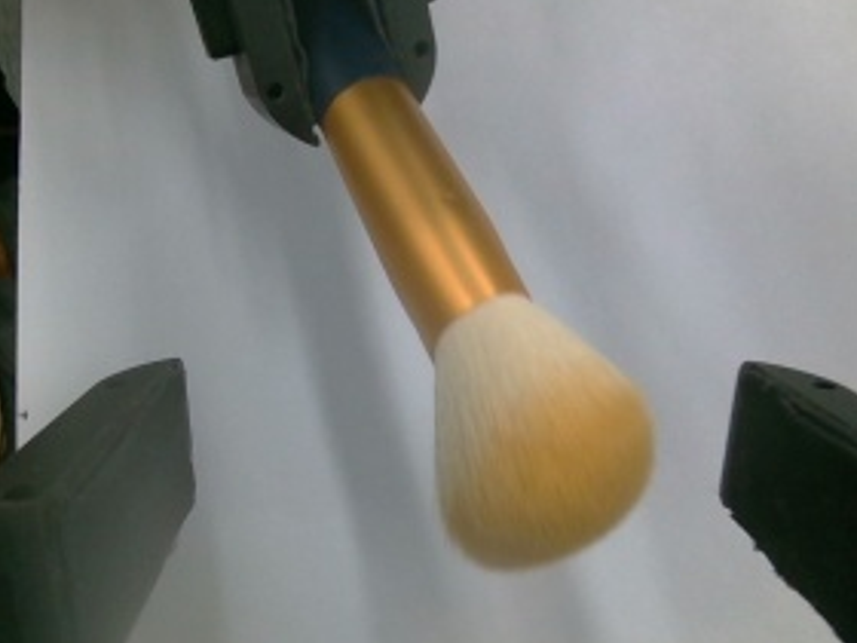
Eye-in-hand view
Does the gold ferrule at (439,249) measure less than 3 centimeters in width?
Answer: Yes
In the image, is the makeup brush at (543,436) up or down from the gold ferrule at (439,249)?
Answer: Down
